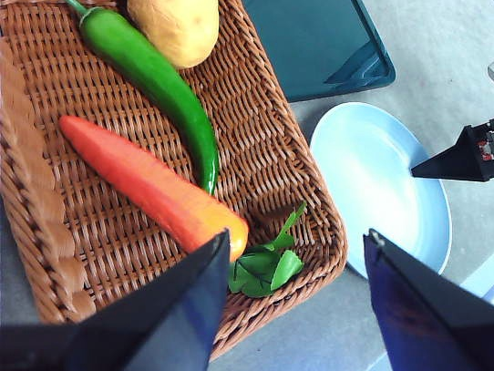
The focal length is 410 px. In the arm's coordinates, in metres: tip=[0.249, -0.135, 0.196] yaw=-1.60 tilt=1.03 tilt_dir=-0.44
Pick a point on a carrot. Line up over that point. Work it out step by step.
Carrot: at (150, 185)
Spot straight below the gripper: (301, 259)
Offset right in the image ≈ -0.017 m
Offset up in the image ≈ 0.084 m
Image right, in the arm's axes = (cos(yaw), sin(yaw)) = (cos(-1.60), sin(-1.60)) = (-0.029, -1.000)
Image up, in the arm's axes = (-sin(yaw), cos(yaw)) = (1.000, -0.029)
Move = offset right * image right + offset up * image up = -0.017 * (-0.029, -1.000) + 0.084 * (1.000, -0.029) = (0.084, 0.015) m
Target = tip + move = (0.249, -0.135) + (0.084, 0.015) = (0.333, -0.120) m
Distance to move = sqrt(0.084^2 + 0.015^2) = 0.085 m
Lined up before moving (within 0.02 m)? 0.085 >= 0.02, so no
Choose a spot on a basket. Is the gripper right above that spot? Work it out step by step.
Basket: at (274, 150)
Spot straight below the gripper: (301, 259)
Offset right in the image ≈ 0.070 m (as if seen from straight overhead; perspective puts the point's pixel left of the landing spot)
Offset up in the image ≈ 0.138 m
Image right, in the arm's axes = (cos(yaw), sin(yaw)) = (cos(-1.60), sin(-1.60)) = (-0.029, -1.000)
Image up, in the arm's axes = (-sin(yaw), cos(yaw)) = (1.000, -0.029)
Move = offset right * image right + offset up * image up = 0.070 * (-0.029, -1.000) + 0.138 * (1.000, -0.029) = (0.136, -0.074) m
Target = tip + move = (0.249, -0.135) + (0.136, -0.074) = (0.385, -0.209) m
Distance to move = sqrt(0.136^2 + (-0.074)^2) = 0.155 m
Lined up (within 0.02 m)? 0.155 >= 0.02, so no
